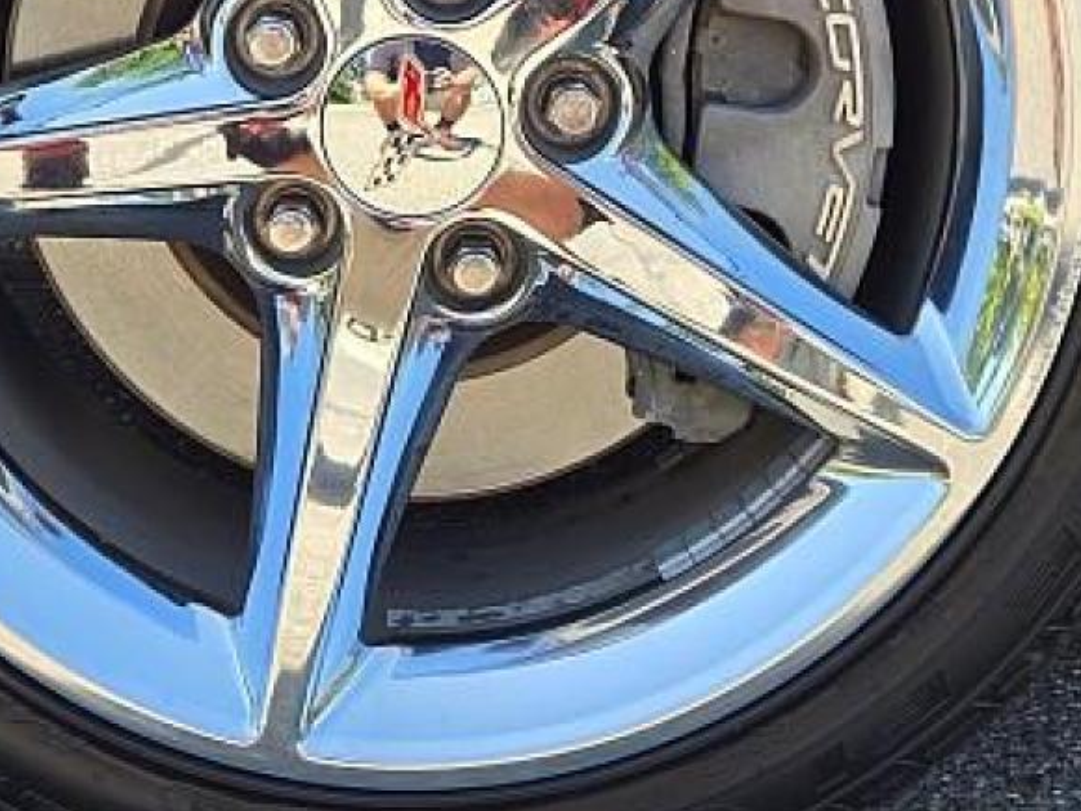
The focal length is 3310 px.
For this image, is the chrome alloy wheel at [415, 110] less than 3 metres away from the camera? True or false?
true
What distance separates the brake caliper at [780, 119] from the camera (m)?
1.296 metres
